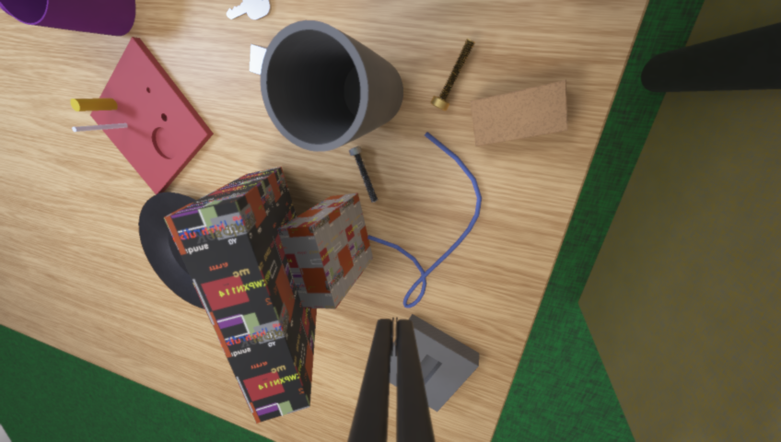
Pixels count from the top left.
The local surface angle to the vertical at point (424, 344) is 90 deg.
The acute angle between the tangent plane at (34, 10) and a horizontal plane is 89 deg.
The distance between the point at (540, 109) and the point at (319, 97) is 16.6cm.
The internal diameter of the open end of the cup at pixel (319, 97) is 6.2cm.
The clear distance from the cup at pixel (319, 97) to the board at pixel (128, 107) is 16.3cm.
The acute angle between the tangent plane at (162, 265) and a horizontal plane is 13 deg.
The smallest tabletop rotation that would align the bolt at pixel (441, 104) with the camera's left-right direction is 65 deg.
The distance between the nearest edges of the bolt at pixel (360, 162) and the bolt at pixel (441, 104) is 7.6cm.
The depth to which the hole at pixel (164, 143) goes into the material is 0.5cm.
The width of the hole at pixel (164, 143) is 3.7cm.
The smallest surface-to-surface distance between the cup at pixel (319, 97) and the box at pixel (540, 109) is 5.6cm.
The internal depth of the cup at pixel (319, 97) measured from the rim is 9.7cm.
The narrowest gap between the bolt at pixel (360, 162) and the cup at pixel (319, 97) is 1.9cm.
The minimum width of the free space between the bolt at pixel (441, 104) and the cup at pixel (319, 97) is 2.5cm.
